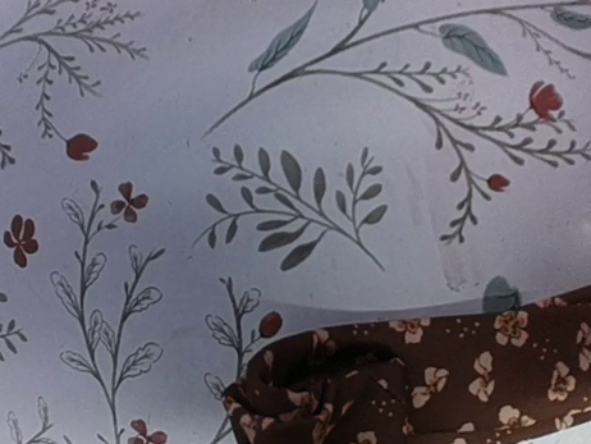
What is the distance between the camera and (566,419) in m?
0.101

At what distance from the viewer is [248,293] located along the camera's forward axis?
0.395 ft

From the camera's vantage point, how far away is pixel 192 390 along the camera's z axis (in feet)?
0.399

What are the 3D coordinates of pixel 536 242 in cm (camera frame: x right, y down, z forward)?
(6.9, 0.5, 11.2)

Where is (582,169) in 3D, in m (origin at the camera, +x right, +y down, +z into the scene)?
(0.085, -0.016, 0.110)

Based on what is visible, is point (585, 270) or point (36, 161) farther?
point (36, 161)

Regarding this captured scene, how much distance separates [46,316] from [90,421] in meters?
0.039

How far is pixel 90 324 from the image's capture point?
0.413ft

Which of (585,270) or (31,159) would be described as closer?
(585,270)

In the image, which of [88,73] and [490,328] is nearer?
[490,328]

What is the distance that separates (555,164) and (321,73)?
0.073 metres

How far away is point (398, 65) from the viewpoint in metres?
0.117

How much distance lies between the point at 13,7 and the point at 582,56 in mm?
205

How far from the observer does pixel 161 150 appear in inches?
4.90

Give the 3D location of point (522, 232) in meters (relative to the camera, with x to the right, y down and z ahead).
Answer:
(0.064, 0.002, 0.112)

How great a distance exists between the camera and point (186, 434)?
12.2cm

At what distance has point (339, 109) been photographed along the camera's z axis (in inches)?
4.68

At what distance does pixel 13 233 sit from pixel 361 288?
0.118 metres

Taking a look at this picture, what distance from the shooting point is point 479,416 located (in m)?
0.104

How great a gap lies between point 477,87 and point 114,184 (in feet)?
0.367

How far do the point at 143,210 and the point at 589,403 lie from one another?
144mm
